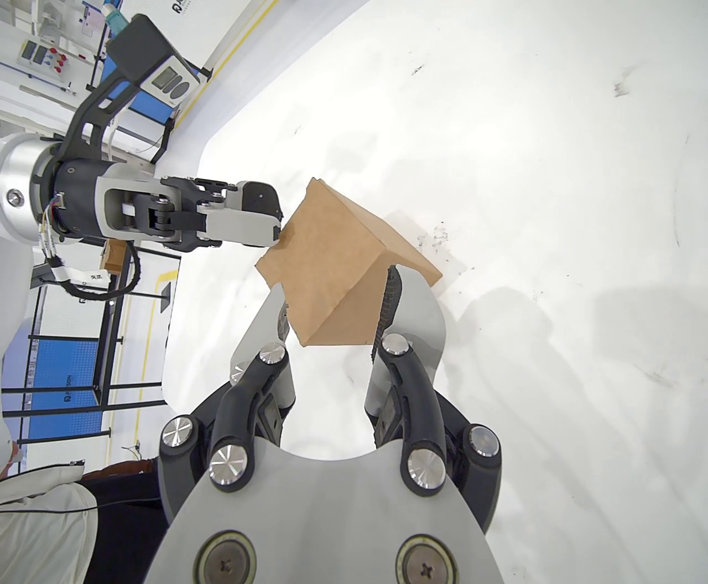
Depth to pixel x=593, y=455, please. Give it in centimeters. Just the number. 12.9
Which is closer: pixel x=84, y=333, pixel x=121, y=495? pixel x=121, y=495
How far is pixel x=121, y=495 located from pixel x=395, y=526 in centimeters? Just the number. 110.2
